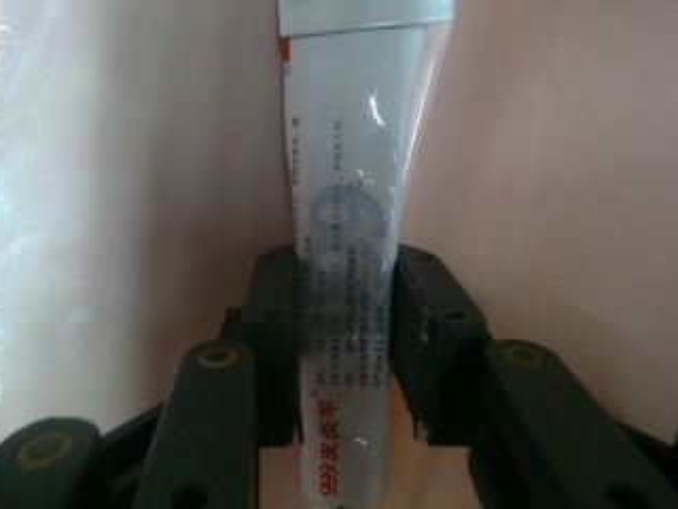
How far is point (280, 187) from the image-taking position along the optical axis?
0.110 metres

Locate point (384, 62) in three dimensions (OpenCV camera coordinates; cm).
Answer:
(0.8, -3.5, 8.5)

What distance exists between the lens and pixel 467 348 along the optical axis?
7.6 centimetres

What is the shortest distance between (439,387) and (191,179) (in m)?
0.067

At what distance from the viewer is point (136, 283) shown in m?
0.101

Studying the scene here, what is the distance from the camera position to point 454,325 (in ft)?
0.247

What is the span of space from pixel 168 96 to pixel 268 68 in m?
0.022

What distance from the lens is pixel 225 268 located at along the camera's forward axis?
0.110 metres

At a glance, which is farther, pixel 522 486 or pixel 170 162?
pixel 170 162

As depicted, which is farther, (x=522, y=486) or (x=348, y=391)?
(x=348, y=391)

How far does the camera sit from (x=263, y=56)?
3.62 inches

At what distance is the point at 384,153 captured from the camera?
88 mm

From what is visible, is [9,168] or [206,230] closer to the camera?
[9,168]

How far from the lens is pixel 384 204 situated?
3.56 inches

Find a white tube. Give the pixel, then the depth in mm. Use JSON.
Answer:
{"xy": [350, 255], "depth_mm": 91}

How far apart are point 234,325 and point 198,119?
0.151ft

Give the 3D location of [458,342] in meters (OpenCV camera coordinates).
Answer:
(0.019, 0.014, 0.076)

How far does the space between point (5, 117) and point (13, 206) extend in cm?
1.7
